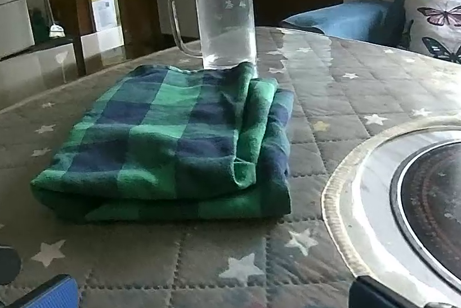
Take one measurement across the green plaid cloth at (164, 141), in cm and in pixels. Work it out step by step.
Actual size ≈ 18.0 cm
Opposite edges: (64, 144), (287, 139)
Size in the image = √((287 − 64)² + (144 − 139)²) = 223 px
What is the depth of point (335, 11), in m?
1.605
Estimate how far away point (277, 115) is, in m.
0.355
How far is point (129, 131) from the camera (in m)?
0.327
